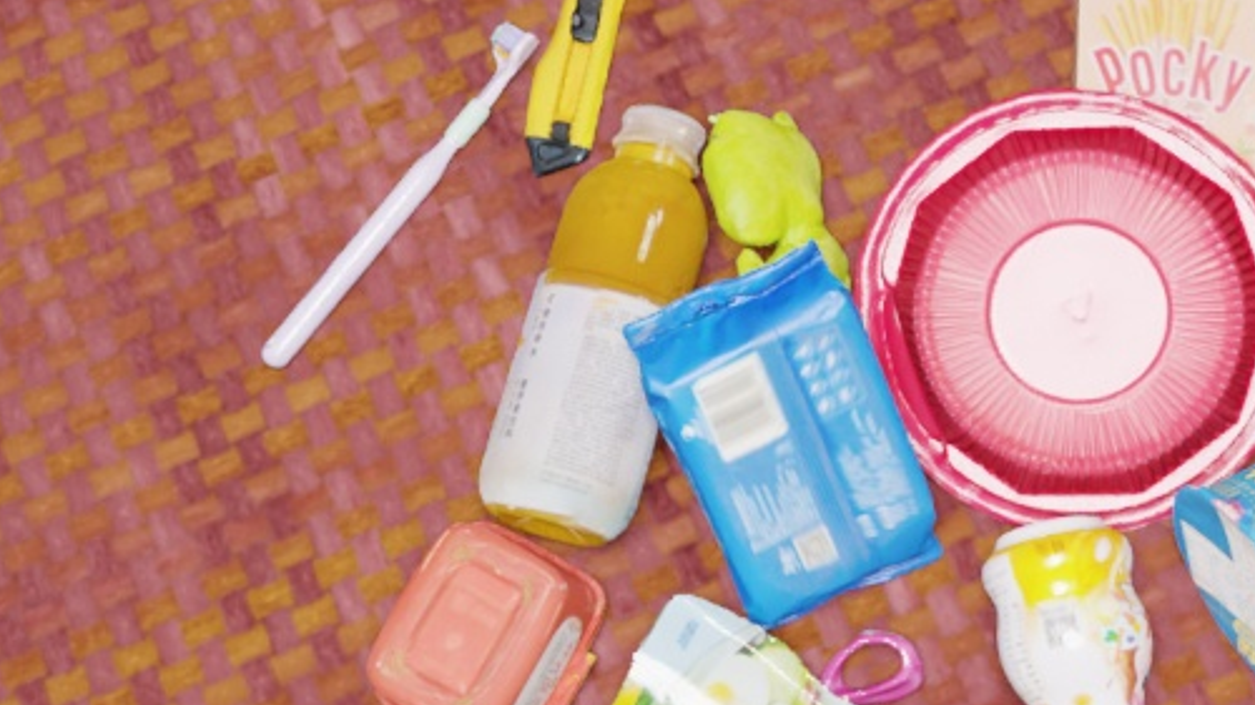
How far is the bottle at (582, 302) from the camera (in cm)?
99.0
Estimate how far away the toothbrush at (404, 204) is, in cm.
103.8
